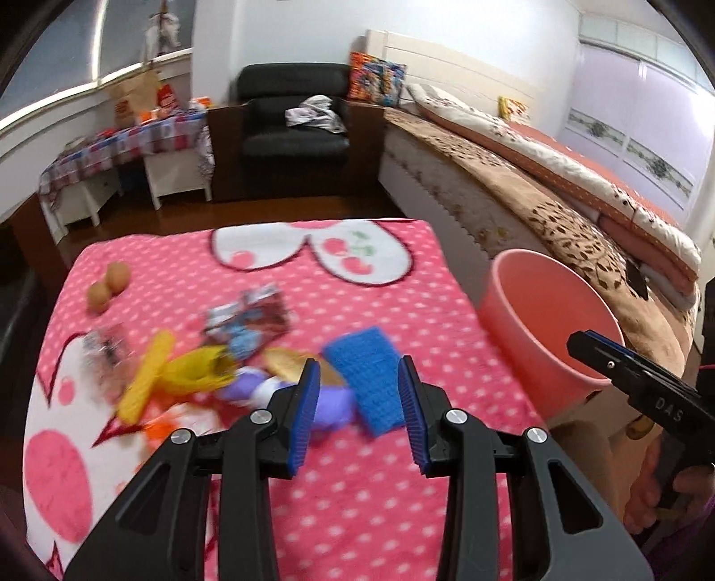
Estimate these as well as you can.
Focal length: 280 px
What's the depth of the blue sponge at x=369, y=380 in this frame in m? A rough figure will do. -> About 0.2 m
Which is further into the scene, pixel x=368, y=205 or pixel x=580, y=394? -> Pixel x=368, y=205
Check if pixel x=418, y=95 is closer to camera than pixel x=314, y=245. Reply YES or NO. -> NO
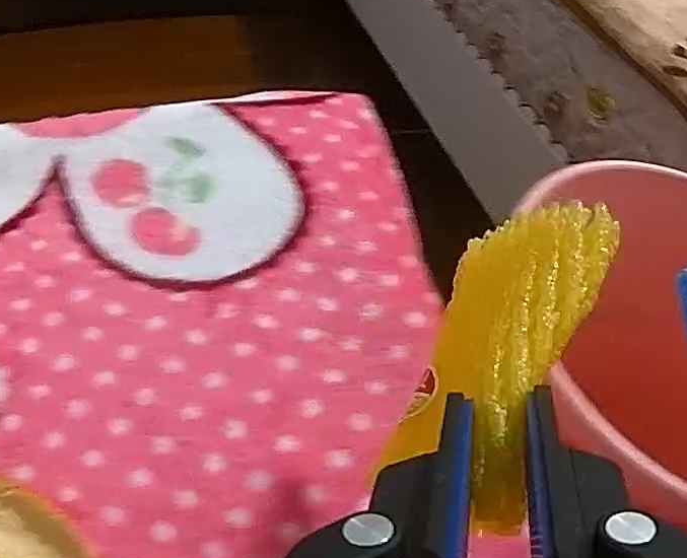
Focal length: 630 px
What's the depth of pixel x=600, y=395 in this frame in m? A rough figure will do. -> About 0.4 m
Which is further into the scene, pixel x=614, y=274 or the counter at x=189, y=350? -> Pixel x=614, y=274
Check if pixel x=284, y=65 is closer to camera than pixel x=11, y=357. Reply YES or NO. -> NO
